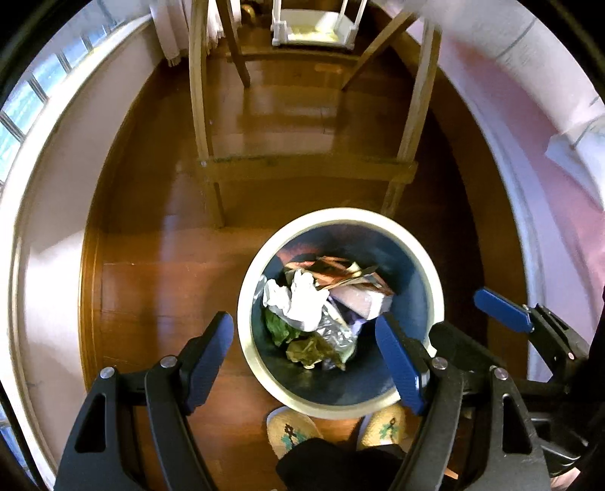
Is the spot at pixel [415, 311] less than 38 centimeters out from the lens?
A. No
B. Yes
B
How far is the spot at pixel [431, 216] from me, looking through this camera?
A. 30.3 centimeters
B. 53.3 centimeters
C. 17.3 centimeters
B
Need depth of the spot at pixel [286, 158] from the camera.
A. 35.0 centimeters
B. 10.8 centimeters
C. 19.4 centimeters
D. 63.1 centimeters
A
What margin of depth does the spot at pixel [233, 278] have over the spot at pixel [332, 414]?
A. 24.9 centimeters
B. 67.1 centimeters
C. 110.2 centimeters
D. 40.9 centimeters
A
